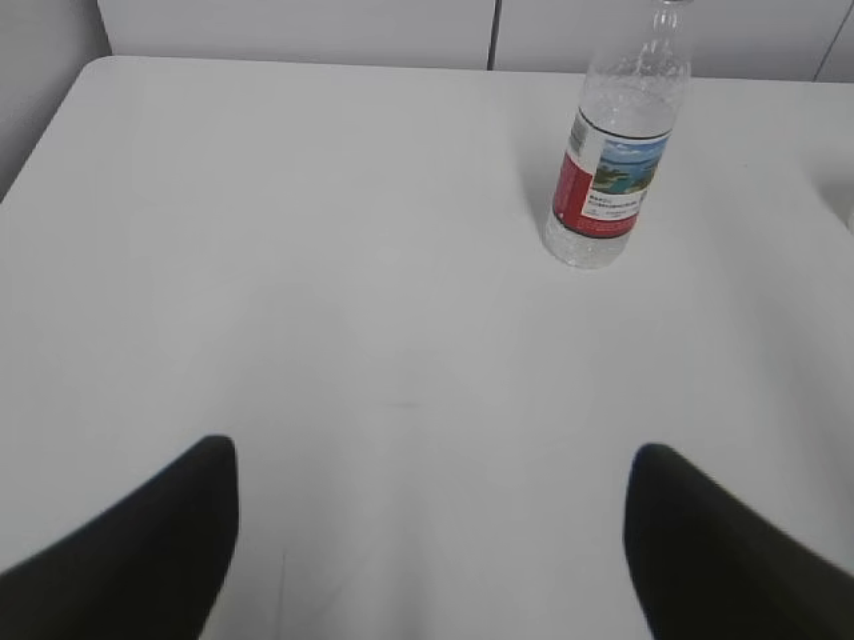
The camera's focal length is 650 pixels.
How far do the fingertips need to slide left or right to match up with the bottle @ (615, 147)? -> right 11.5 cm
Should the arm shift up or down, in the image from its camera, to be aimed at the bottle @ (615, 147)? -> up
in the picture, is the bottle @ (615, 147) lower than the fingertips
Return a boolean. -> false
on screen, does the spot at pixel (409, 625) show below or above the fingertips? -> below
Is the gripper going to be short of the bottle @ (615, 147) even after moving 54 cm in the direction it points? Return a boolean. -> false
